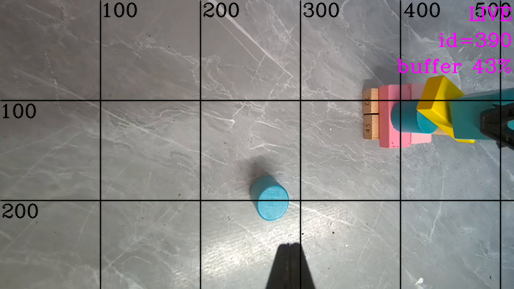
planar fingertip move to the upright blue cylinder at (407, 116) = right: 111 mm, up: 4 mm
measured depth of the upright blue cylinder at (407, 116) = 206 mm
